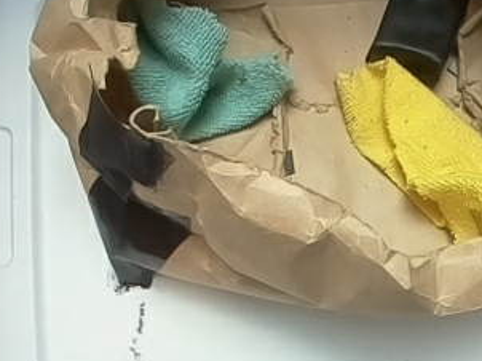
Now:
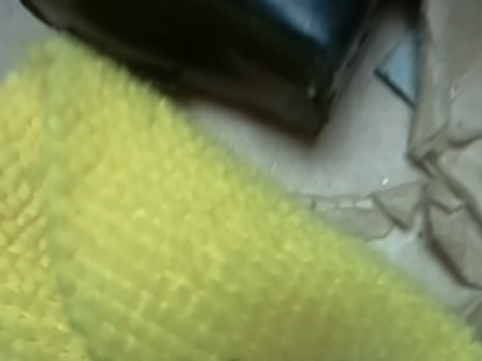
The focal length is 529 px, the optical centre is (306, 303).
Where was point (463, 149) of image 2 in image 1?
[471, 85]
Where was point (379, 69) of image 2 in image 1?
[447, 68]
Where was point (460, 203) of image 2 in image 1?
[471, 98]
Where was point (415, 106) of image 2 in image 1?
[458, 76]
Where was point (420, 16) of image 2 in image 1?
[457, 54]
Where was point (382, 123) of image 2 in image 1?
[450, 81]
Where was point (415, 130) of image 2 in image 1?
[458, 82]
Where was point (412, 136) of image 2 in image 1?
[458, 83]
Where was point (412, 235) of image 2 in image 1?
[460, 107]
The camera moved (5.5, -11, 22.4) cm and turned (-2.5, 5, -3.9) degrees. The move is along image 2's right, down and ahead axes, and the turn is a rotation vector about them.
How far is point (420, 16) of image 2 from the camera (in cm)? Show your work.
In image 1: (457, 54)
Lens distortion: too large to triangulate
Depth by eye ≈ 7.3 cm
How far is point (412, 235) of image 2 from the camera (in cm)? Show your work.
In image 1: (460, 107)
Lens distortion: small
With the camera's turn undone = (460, 107) rotated by (2.5, -5, 3.9) degrees = (427, 94)
Disparity in y = 94 - 235 = -141 px
Pixels from centre = 94 - 303 = -209 px
Depth = (focal length · move down - pixels from centre · move ahead) / disparity = (529 · (-11) - (-209) · 22.4) / (-141) = (-5819 - (-4681.6)) / (-141) = -1137.4 / (-141) = 8.1 cm
